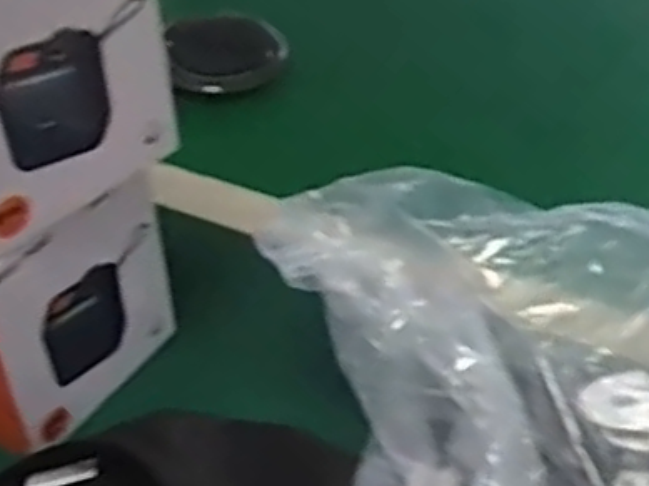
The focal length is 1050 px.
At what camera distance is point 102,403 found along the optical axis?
19.17 inches

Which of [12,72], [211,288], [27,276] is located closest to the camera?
[12,72]

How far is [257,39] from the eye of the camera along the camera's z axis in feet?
2.353

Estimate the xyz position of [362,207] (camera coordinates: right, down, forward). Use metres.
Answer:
(0.016, -0.015, 0.439)

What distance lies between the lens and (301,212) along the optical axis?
438mm

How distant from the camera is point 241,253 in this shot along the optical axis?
0.526 m

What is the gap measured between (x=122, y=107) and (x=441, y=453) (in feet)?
0.593

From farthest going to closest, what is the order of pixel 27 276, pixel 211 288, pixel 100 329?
pixel 211 288, pixel 100 329, pixel 27 276

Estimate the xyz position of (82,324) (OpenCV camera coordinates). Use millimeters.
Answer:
(-104, 35, 454)

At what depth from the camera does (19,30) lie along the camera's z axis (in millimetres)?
355

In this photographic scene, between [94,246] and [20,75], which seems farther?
[94,246]

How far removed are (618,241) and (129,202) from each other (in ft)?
0.666

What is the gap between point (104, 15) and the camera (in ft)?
1.253

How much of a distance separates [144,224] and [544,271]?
176 mm

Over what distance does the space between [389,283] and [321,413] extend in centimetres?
16.5

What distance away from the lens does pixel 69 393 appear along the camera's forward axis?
18.15 inches

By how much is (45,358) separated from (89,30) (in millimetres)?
141

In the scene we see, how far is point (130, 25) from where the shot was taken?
39.4 centimetres

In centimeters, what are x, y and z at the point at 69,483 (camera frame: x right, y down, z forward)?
(-9.3, 8.8, 38.8)

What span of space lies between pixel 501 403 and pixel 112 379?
8.06 inches

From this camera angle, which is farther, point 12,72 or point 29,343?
point 29,343

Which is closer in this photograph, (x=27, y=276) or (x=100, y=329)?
(x=27, y=276)

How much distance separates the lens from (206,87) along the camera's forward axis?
2.262 ft
